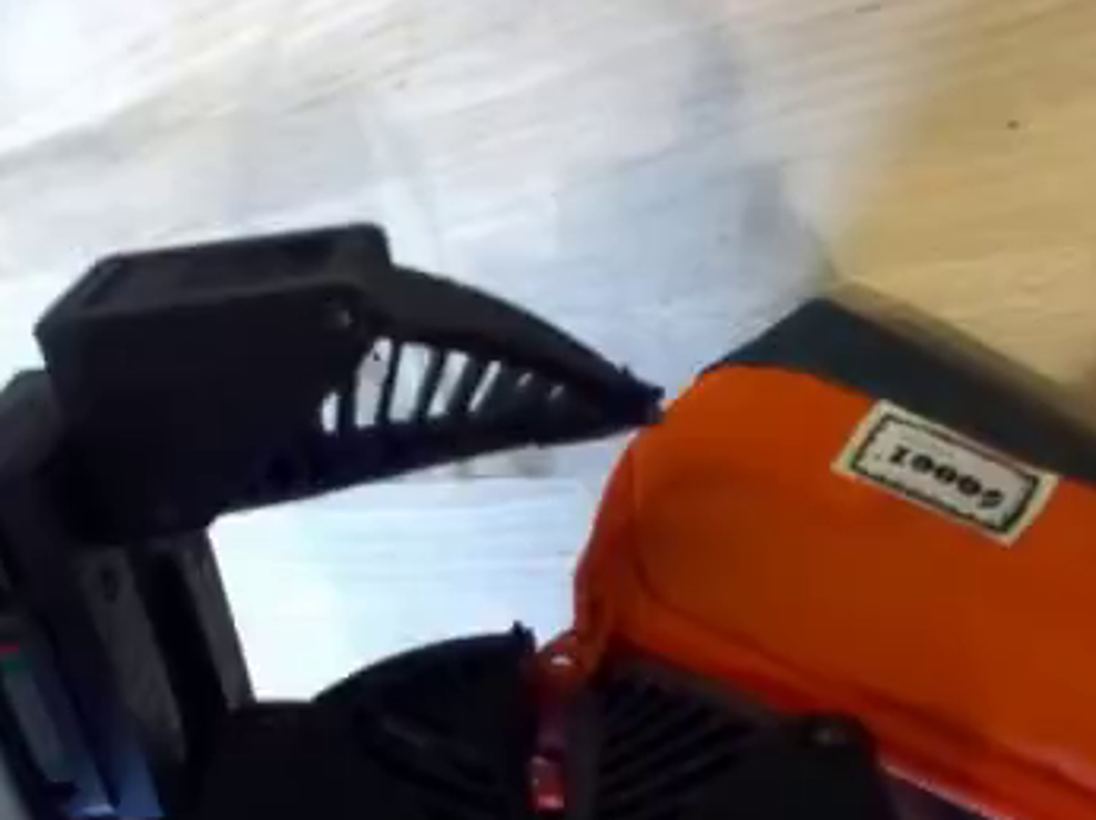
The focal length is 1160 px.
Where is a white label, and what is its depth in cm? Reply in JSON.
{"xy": [917, 457], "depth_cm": 22.7}
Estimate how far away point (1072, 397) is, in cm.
25.3
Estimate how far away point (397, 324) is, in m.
0.179
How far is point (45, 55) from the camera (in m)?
0.423
